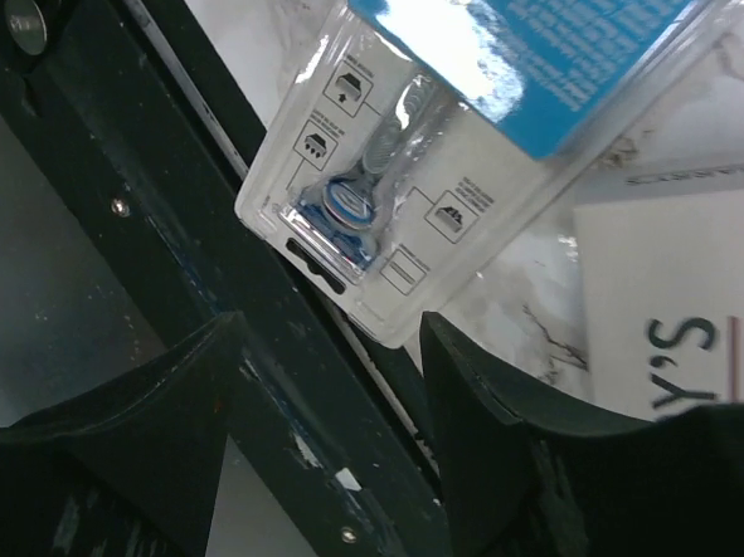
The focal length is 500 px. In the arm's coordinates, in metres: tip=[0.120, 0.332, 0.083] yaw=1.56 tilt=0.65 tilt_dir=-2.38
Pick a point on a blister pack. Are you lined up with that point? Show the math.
Blister pack: at (467, 81)
Where the gripper would land if it went straight down: (413, 244)
Gap right in the image: about 0.024 m
Gap up in the image: about 0.066 m
Image right, in the arm's axes = (cos(yaw), sin(yaw)) = (cos(1.56), sin(1.56)) = (0.011, 1.000)
Image up, in the arm's axes = (-sin(yaw), cos(yaw)) = (-1.000, 0.011)
Move = gap right * image right + gap up * image up = 0.024 * (0.011, 1.000) + 0.066 * (-1.000, 0.011) = (-0.066, 0.025) m
Target = tip + move = (0.120, 0.332) + (-0.066, 0.025) = (0.054, 0.357) m
Distance to move = sqrt((-0.066)^2 + 0.025^2) = 0.071 m
Lined up (within 0.02 m)? 0.071 >= 0.02, so no
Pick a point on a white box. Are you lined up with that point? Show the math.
White box: at (664, 230)
Where the gripper would land if it went straight down: (413, 244)
Gap right in the image: about 0.083 m
Gap up in the image: about 0.032 m
Image right, in the arm's axes = (cos(yaw), sin(yaw)) = (cos(1.56), sin(1.56)) = (0.011, 1.000)
Image up, in the arm's axes = (-sin(yaw), cos(yaw)) = (-1.000, 0.011)
Move = gap right * image right + gap up * image up = 0.083 * (0.011, 1.000) + 0.032 * (-1.000, 0.011) = (-0.031, 0.083) m
Target = tip + move = (0.120, 0.332) + (-0.031, 0.083) = (0.089, 0.415) m
Distance to move = sqrt((-0.031)^2 + 0.083^2) = 0.089 m
Lined up (within 0.02 m)? 0.089 >= 0.02, so no
